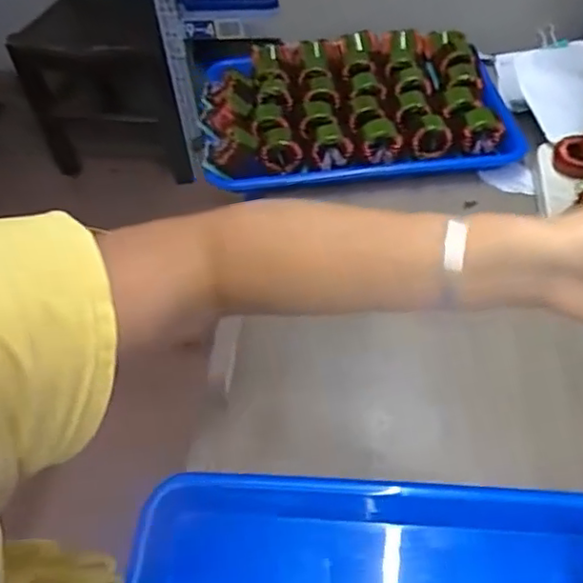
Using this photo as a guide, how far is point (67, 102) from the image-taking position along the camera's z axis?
1.761m

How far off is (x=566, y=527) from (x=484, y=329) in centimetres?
18.0

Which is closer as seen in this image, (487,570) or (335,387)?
(487,570)

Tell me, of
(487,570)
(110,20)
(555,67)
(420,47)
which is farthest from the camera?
(110,20)

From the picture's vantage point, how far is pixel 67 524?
1.670 ft

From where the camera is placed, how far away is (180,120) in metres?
1.755

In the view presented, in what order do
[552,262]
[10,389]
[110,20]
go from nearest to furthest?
[10,389] < [552,262] < [110,20]

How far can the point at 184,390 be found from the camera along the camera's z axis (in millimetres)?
536

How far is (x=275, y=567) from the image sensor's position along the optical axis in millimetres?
387

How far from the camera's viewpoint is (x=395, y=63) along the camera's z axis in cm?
72.0

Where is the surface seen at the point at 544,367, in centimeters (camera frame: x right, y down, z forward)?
(20.5, 6.1, 49.0)

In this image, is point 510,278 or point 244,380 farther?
point 244,380

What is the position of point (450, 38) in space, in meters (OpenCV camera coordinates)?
(0.191, -0.305, 0.729)

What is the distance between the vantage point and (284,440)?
0.531 meters

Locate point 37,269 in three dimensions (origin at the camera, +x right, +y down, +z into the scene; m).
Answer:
(-0.107, -0.009, 0.255)

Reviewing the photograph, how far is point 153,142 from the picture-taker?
1.848 meters

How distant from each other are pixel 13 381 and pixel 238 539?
0.213 meters

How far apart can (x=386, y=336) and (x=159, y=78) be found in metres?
1.356

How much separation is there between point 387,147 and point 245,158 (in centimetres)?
14.8

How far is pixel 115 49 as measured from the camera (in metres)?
1.571

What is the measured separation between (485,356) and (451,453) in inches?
3.38

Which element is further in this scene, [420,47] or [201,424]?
[420,47]

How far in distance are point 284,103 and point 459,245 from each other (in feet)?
1.354
